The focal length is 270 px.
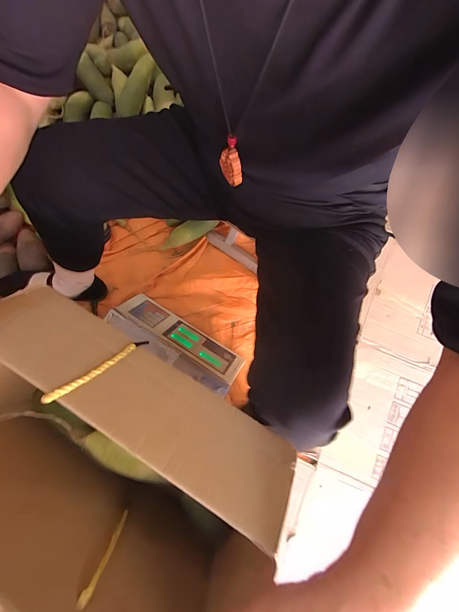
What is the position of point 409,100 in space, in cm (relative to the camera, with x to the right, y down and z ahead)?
(9.4, -10.8, 14.3)

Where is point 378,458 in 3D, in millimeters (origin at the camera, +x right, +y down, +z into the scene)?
(350, 359, 640)

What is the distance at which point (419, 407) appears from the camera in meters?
0.204

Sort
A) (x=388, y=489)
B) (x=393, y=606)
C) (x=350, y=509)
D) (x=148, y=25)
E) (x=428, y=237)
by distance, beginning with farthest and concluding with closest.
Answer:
(x=428, y=237)
(x=350, y=509)
(x=148, y=25)
(x=388, y=489)
(x=393, y=606)

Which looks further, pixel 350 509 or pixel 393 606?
pixel 350 509

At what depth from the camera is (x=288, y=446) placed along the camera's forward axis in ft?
0.885

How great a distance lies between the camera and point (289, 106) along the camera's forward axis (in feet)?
0.657

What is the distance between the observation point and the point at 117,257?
30.54 inches

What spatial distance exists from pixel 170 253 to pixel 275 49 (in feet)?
2.098

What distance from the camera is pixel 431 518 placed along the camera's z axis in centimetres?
15.2

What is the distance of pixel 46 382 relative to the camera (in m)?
0.243

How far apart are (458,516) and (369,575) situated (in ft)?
0.198

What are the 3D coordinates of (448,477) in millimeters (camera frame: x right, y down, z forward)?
(125, 98, 156)

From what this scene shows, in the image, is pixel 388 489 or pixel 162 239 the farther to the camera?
pixel 162 239

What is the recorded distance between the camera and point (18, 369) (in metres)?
0.245

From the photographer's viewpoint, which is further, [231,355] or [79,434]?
[231,355]

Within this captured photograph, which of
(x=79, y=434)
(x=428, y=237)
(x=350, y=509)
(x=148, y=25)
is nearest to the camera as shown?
(x=148, y=25)

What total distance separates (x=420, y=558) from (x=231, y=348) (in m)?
0.578

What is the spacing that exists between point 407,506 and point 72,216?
1.735 ft

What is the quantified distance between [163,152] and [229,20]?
28.9 centimetres

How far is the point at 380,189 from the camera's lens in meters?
0.391

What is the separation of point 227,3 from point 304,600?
37.4cm

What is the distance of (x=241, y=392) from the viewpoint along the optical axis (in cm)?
68.3
